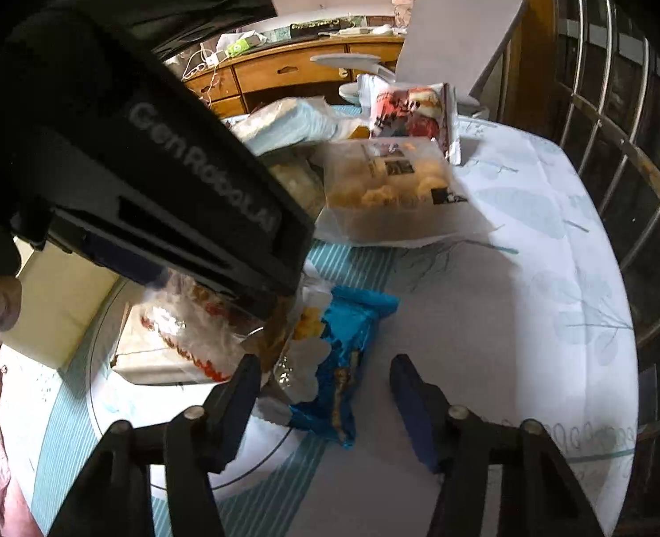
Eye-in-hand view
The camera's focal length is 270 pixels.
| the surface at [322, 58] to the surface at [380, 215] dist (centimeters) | 88.3 |
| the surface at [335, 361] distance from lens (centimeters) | 11.5 |
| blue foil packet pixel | [351, 351] |
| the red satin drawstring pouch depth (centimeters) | Not found |
